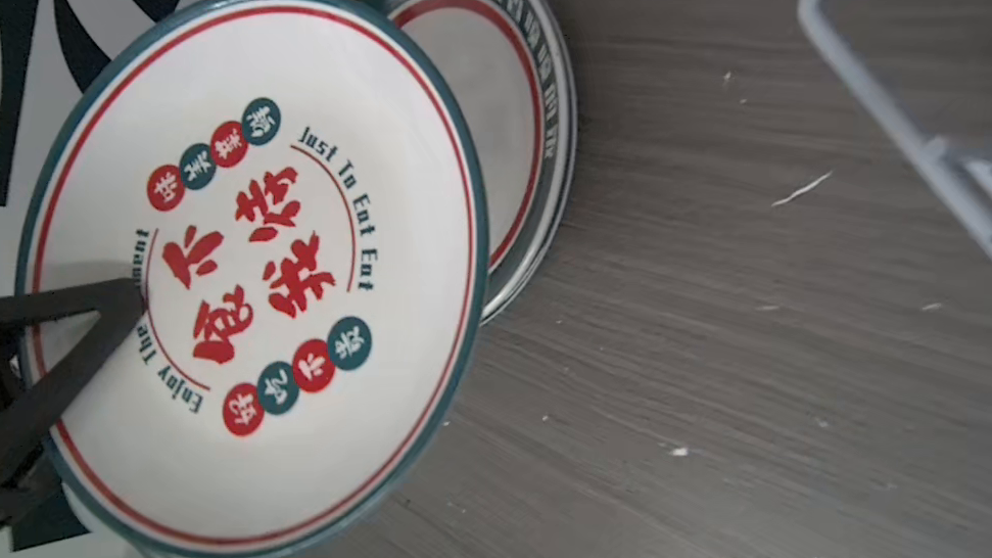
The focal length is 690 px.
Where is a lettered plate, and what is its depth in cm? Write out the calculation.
Pixel: (260, 175)
Edges: (201, 4), (315, 540)
Size in pixels = √((315 − 201)² + (540 − 4)²) = 548 px
Actual size ≈ 19.6 cm
Depth = focal length × actual size ÷ size in pixels = 690 × 19.6 ÷ 548 = 24.7 cm
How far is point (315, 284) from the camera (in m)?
0.263
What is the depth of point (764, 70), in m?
0.290
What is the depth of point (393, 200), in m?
0.250
